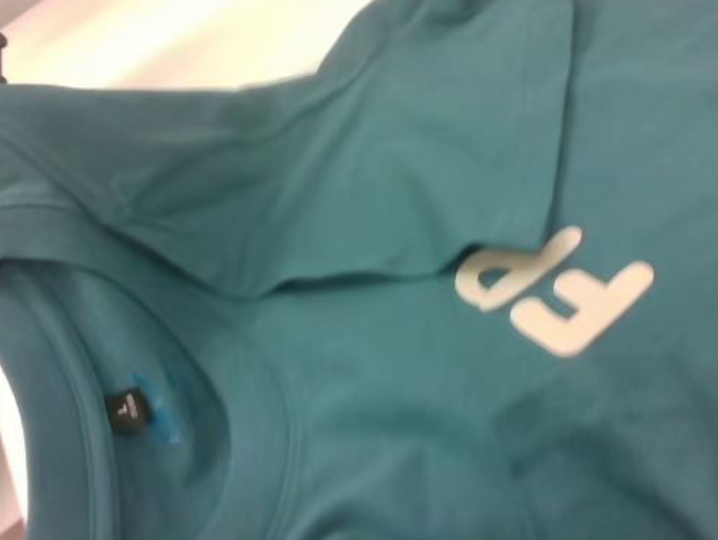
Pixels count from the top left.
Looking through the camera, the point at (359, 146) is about 45.8 cm away.
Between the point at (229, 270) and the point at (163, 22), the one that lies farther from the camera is the point at (163, 22).
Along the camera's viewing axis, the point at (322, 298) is 39.8 cm out.
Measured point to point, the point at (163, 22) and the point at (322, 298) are 35.9 cm apart.
